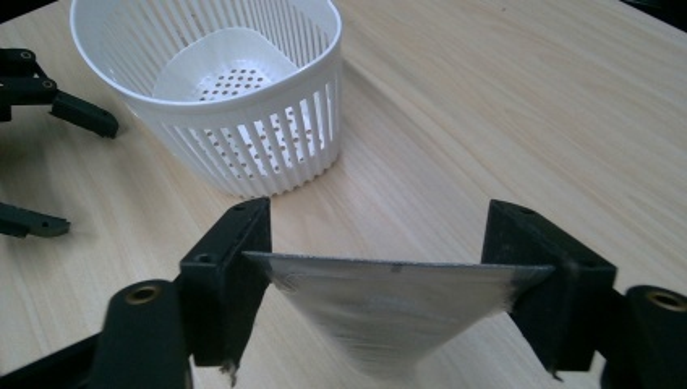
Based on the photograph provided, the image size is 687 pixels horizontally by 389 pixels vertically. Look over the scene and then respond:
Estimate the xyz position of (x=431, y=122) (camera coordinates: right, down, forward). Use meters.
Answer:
(0.068, -0.055, 0.268)

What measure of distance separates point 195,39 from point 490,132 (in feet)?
0.776

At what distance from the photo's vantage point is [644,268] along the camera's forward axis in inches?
8.24

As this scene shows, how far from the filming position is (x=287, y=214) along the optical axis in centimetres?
23.6

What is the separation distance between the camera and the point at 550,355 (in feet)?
0.232

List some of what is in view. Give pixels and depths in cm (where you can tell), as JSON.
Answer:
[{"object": "grey cup", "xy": [389, 312]}, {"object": "white basket", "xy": [243, 98], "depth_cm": 15.1}]

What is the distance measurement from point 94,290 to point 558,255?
251 millimetres

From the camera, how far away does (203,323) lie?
0.226 ft

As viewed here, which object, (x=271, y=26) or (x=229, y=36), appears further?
(x=229, y=36)

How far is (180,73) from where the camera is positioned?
0.896ft

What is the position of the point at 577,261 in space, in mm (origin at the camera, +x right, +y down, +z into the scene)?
(44, 13, 65)

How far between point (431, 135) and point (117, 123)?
23.5cm

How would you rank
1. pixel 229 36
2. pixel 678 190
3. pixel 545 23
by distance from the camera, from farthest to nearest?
1. pixel 545 23
2. pixel 229 36
3. pixel 678 190

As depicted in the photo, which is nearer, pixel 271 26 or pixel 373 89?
pixel 271 26

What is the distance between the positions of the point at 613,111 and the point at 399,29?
18.5 centimetres

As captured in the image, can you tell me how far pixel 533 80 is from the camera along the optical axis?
0.284 m

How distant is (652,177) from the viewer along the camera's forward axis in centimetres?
23.7

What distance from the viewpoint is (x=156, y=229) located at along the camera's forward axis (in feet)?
0.773
